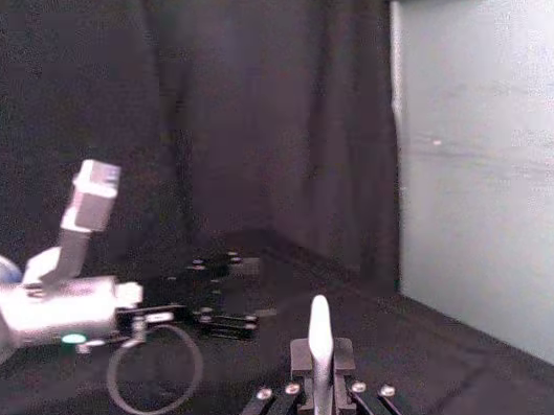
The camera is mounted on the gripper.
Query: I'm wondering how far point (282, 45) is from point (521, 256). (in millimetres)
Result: I'd say 624 millimetres.
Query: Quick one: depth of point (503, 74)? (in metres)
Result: Roughly 0.706 metres.
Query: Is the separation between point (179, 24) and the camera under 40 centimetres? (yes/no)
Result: no
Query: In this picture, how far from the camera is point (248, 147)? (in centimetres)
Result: Roughly 89.2 centimetres.
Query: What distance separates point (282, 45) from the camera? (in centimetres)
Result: I'd say 84.3 centimetres.
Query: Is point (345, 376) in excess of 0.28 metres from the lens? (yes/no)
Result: no
